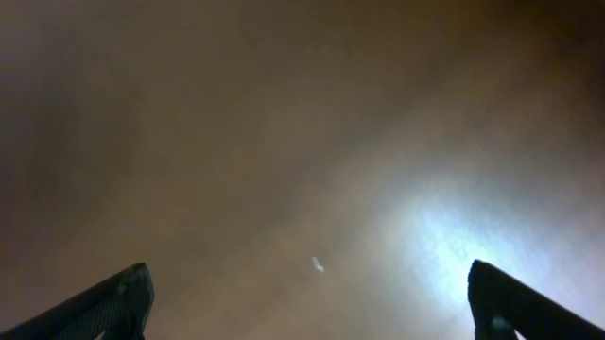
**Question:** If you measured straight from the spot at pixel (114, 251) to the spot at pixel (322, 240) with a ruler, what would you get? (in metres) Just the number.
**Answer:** 0.190

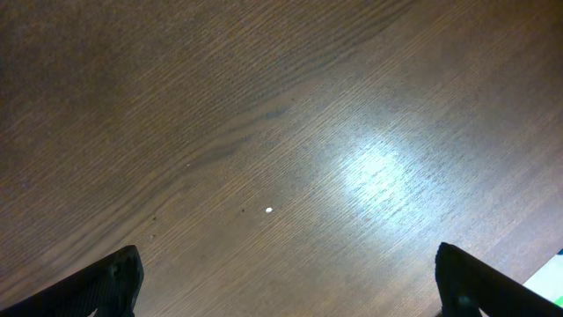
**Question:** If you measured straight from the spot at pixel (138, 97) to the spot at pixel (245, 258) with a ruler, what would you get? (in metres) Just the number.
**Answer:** 0.156

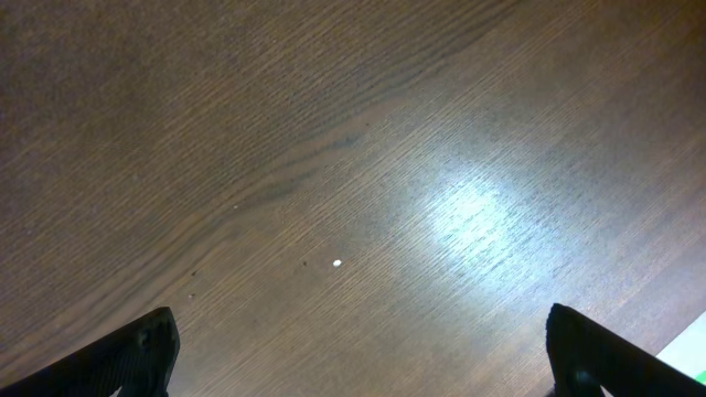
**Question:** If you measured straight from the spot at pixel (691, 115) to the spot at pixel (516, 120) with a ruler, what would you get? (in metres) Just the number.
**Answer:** 0.176

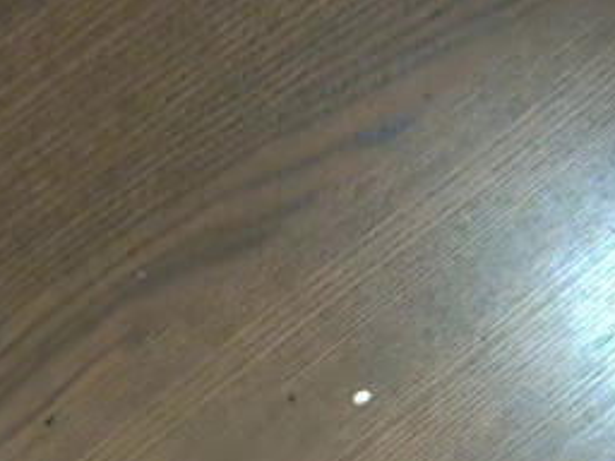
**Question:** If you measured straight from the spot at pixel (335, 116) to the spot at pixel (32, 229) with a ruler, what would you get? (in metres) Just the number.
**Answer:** 0.088

